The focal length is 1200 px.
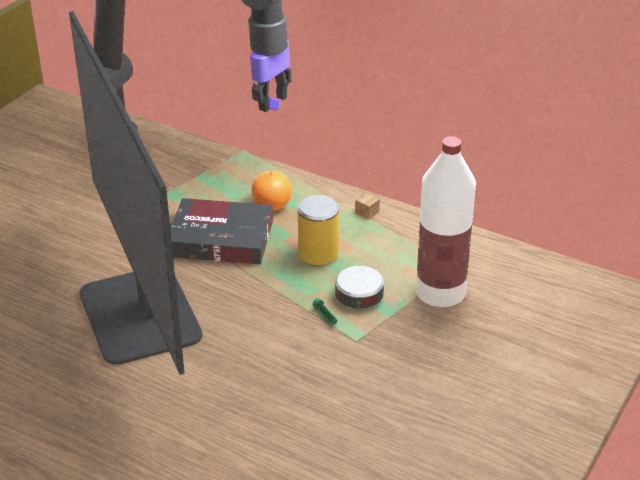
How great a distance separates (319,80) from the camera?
14.407 ft

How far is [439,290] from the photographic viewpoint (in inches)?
81.24

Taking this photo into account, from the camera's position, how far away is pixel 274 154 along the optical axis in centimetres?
400.1

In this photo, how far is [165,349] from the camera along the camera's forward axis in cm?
199.0

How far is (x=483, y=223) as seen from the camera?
369.1cm

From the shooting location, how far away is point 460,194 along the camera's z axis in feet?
6.383

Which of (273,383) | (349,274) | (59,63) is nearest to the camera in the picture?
(273,383)

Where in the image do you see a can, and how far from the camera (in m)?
[318,230], 2.123 m

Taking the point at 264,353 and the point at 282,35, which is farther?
the point at 282,35

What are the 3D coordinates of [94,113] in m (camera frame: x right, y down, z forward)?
(-0.374, -0.210, 1.995)

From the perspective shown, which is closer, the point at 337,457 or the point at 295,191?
the point at 337,457

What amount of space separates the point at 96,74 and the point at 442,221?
1.979ft

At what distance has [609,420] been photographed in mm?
1870

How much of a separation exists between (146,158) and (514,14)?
340.6cm

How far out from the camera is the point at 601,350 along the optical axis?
6.552 feet

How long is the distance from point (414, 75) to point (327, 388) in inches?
104.32

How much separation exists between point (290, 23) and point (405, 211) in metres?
2.581

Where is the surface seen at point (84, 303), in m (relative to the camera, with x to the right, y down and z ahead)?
(-0.407, 0.110, 2.082)
